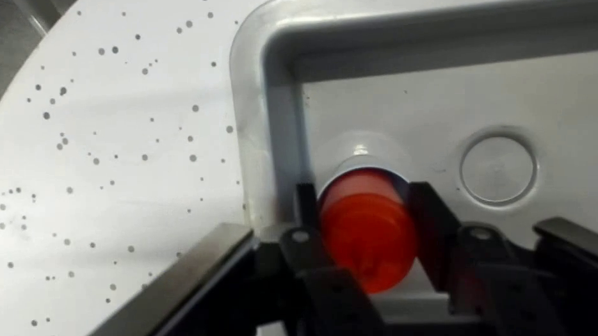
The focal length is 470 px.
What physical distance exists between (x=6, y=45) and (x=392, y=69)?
88.0cm

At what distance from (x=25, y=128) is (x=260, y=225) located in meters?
0.124

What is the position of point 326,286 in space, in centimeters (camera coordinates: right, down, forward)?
(0.6, 2.4, 9.8)

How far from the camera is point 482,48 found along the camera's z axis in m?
0.251

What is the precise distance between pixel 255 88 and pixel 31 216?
13.2cm

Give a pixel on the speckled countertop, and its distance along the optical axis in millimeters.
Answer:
(136, 121), 216 millimeters

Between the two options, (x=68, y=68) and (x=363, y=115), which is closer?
(x=68, y=68)

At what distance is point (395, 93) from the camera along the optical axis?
10.25 inches

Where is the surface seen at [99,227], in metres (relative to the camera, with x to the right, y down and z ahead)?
(-0.097, 0.029, 0.227)

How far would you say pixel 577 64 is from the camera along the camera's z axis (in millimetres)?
246

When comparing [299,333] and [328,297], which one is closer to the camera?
[328,297]

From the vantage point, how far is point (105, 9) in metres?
0.209

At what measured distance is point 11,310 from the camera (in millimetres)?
242

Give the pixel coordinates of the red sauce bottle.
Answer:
(368, 244)

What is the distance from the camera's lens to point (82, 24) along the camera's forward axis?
212 mm

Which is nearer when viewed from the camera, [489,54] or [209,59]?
[209,59]

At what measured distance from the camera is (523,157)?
0.256 m

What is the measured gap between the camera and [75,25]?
21.3cm

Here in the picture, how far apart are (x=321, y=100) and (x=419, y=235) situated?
13.2cm
